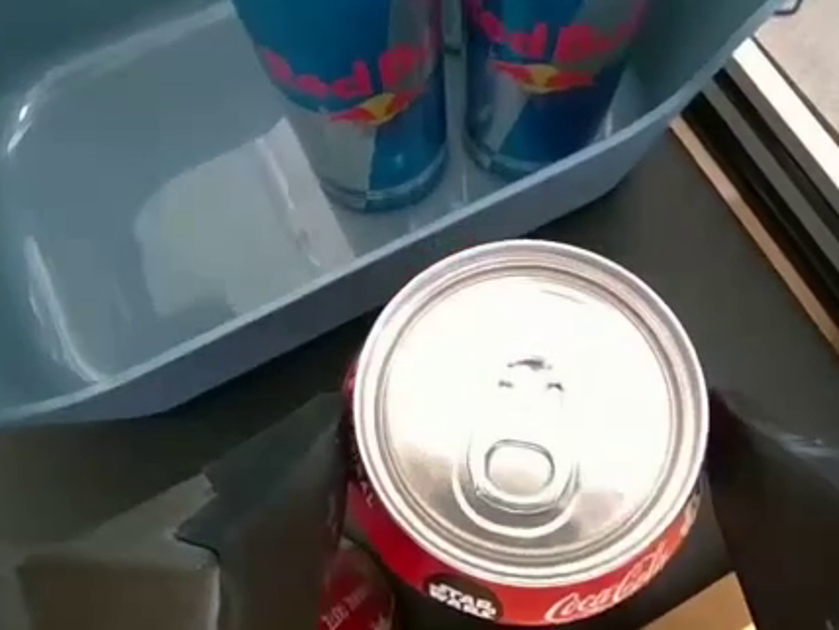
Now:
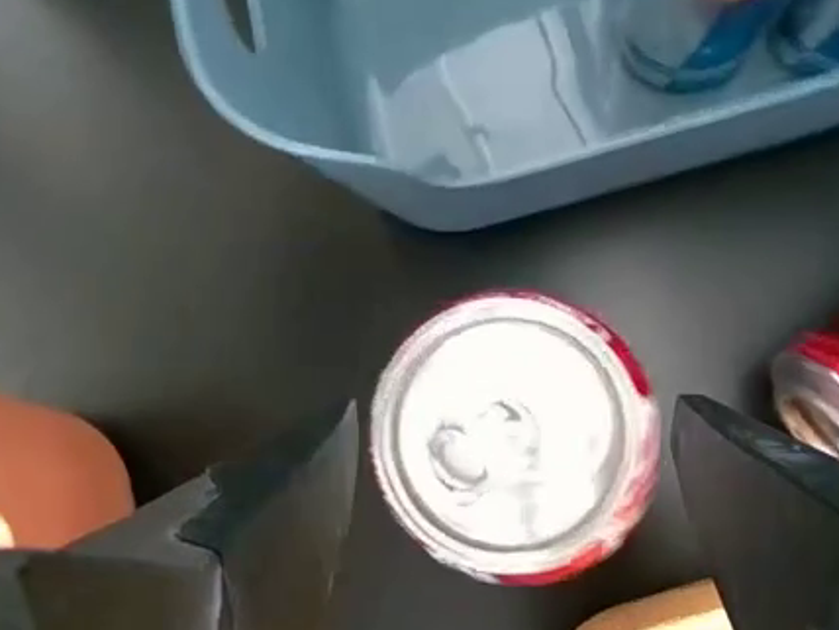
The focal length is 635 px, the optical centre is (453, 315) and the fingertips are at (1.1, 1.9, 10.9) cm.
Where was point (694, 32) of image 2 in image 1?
[363, 155]
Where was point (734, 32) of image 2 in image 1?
[413, 143]
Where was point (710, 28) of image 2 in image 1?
[374, 151]
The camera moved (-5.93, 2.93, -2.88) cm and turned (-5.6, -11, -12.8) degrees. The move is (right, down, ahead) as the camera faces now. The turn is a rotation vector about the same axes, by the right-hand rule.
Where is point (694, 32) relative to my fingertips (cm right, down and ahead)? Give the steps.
In image 1: (363, 155)
Lens distortion: small
Corrected for the turn = (363, 155) rotated by (5.6, 11, 12.8) degrees = (529, 85)
Parallax in x = 529 - 694 = -165 px
Pixels from centre = 529 - 453 = 76 px
Depth = (focal length * move right - pixels from centre * move ahead) / parallax = (635 * (-5.93) - 76 * (-2.88)) / (-165) = (-3765.55 - (-218.88)) / (-165) = -3546.67 / (-165) = 21.5 cm
Right of the camera ≈ 8.3 cm
Down from the camera ≈ -9.7 cm
From the fingertips = (right, down, depth) - fingertips = (8.3, -9.7, 21.5) - (1.1, 1.9, 10.9) = (7.2, -11.6, 10.6) cm
Would the fingertips close on that exact spot? no
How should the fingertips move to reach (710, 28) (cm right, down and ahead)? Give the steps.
In image 1: (374, 151)
Lens distortion: small
Corrected for the turn = (374, 151) rotated by (5.6, 11, 12.8) degrees = (542, 83)
Parallax in x = 542 - 710 = -168 px
Pixels from centre = 542 - 453 = 89 px
Depth = (focal length * move right - pixels from centre * move ahead) / parallax = (635 * (-5.93) - 89 * (-2.88)) / (-168) = (-3765.55 - (-256.32)) / (-168) = -3509.23 / (-168) = 20.9 cm
Right of the camera ≈ 8.6 cm
Down from the camera ≈ -9.6 cm
From the fingertips = (right, down, depth) - fingertips = (8.6, -9.6, 20.9) - (1.1, 1.9, 10.9) = (7.5, -11.5, 10.0) cm
Would the fingertips close on that exact spot? no
